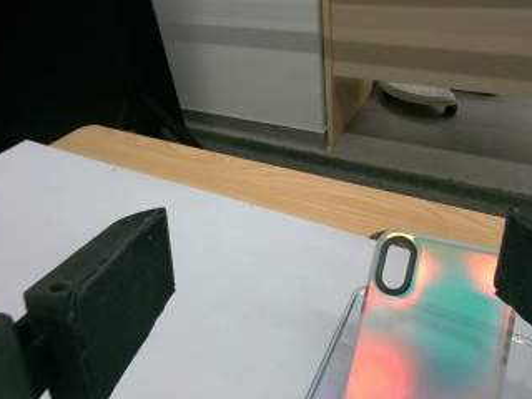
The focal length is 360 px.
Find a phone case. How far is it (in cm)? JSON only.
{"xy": [436, 326], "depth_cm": 18.1}
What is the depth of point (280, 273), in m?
0.31
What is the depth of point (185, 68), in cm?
163.9
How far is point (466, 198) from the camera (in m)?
1.29
